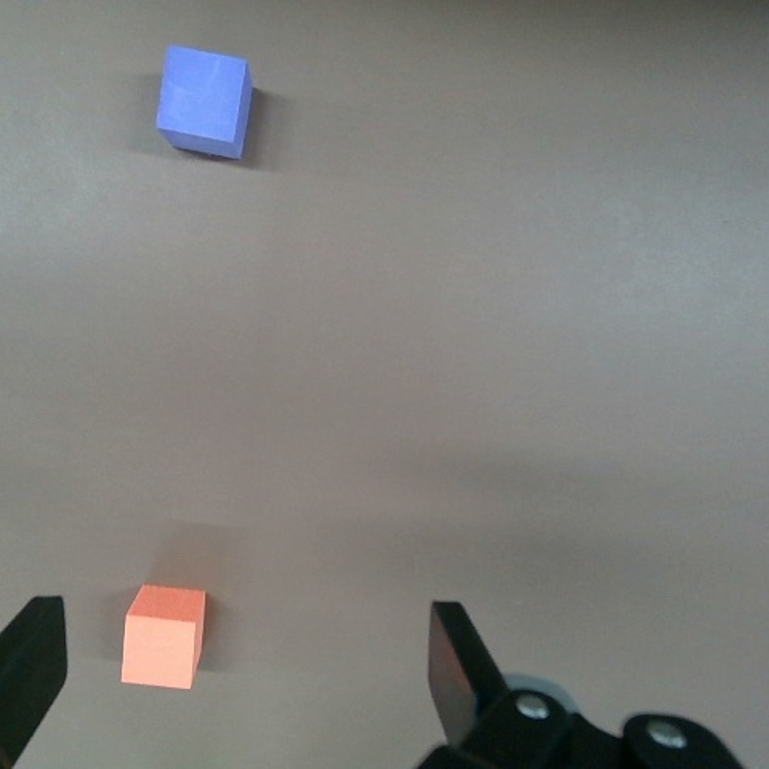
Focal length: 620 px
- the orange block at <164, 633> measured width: 64mm
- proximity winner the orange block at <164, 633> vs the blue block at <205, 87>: The blue block
